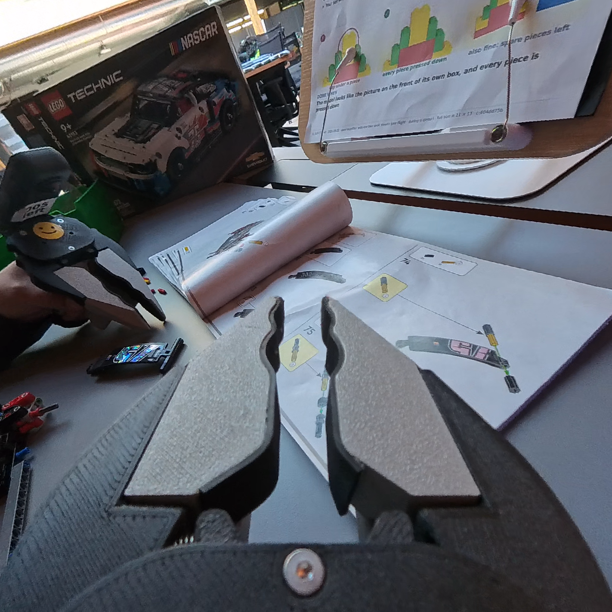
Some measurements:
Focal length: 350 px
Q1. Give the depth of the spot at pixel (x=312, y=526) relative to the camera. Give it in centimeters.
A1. 15.9

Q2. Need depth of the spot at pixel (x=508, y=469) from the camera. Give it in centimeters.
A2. 6.7

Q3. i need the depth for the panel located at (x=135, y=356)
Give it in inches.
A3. 12.2

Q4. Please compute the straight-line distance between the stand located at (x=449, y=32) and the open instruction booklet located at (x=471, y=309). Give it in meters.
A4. 0.235

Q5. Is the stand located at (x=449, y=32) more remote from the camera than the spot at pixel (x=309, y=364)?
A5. yes

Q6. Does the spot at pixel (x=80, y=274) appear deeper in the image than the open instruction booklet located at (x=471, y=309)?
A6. yes

